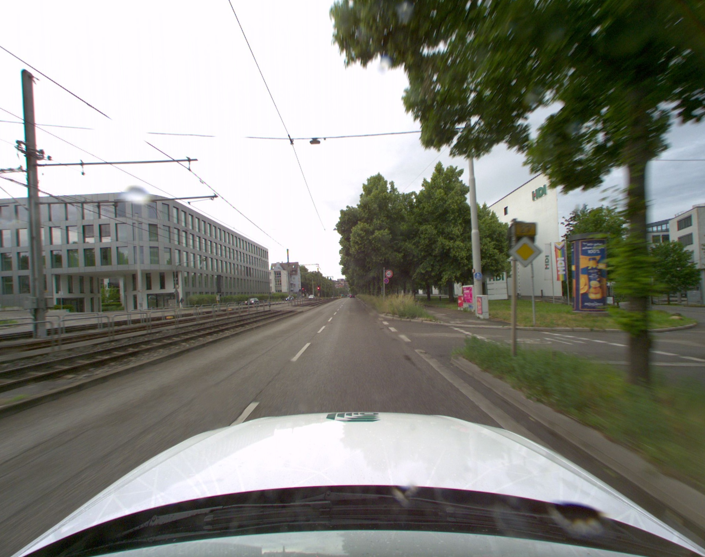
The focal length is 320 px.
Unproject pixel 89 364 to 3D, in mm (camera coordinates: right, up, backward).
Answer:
(-6508, -2096, -7697)

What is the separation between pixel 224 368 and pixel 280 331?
23.0 ft

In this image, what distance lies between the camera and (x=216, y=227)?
68968mm

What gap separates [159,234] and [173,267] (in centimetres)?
538

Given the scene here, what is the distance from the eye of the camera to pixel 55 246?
47258 mm

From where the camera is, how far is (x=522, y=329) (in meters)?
13.6

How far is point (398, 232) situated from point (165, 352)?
24.8m

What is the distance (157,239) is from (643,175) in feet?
187

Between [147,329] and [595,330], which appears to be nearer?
[595,330]

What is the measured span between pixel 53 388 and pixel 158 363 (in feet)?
7.68

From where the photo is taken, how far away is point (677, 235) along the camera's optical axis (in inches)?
2769

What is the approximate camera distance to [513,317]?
15.6 m

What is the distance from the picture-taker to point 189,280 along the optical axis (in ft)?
184

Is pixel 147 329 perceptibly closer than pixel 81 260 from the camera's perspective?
Yes

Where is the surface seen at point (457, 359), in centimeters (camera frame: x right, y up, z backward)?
(223, -172, -673)

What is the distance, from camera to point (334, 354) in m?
8.08

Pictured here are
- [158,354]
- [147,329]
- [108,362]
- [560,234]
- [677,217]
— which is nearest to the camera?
[108,362]

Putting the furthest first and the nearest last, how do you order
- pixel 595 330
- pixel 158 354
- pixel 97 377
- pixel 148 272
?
pixel 148 272
pixel 595 330
pixel 158 354
pixel 97 377

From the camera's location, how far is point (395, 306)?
765 inches

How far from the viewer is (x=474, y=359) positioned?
6392 millimetres

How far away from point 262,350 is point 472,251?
22.9m

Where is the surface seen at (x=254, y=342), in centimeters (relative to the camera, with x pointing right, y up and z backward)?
(-330, -214, -1062)
